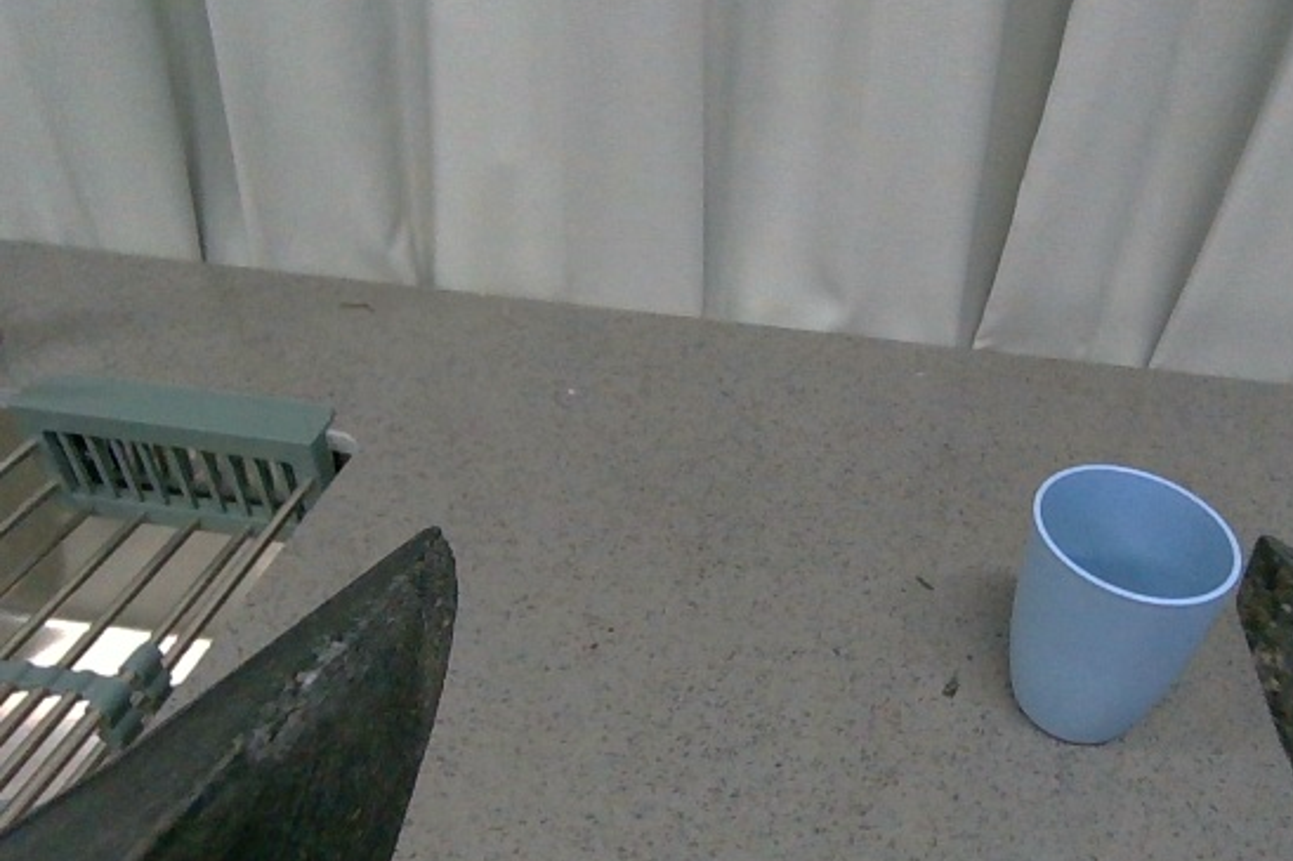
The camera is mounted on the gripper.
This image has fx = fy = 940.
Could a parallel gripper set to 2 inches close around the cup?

No.

